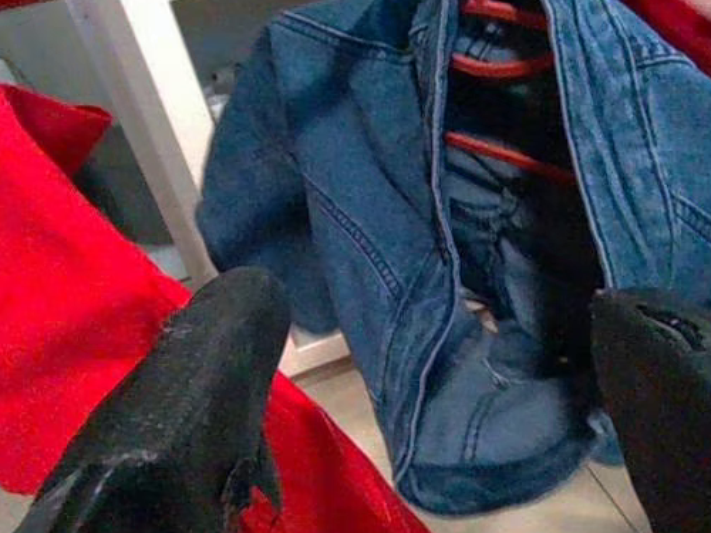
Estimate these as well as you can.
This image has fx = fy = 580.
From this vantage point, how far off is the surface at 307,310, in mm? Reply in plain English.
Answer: The estimated depth of the surface at 307,310 from the camera is 452 mm.
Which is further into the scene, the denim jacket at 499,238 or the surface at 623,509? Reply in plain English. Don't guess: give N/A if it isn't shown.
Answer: Between the denim jacket at 499,238 and the surface at 623,509, the one lying at greater depth is the surface at 623,509.
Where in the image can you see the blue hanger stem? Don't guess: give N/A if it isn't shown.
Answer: N/A
